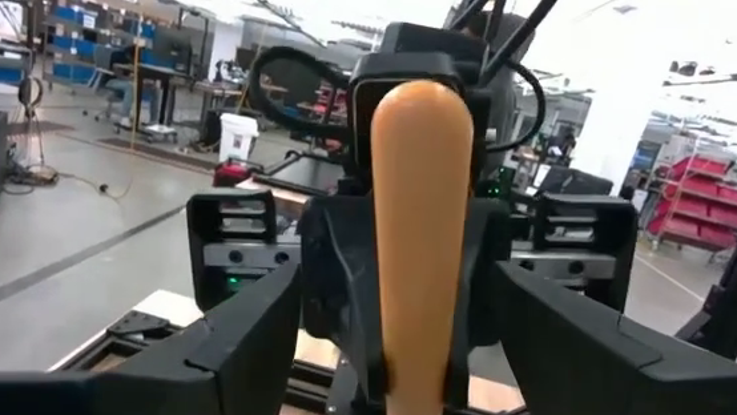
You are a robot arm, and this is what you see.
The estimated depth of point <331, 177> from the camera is 191 centimetres.
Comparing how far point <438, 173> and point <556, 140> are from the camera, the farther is point <556, 140>.
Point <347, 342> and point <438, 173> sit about 9 centimetres from each other.
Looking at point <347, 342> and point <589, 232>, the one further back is point <589, 232>.
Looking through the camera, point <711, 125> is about 512 centimetres away.
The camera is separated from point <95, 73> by 488 centimetres.
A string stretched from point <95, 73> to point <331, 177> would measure 445 centimetres.
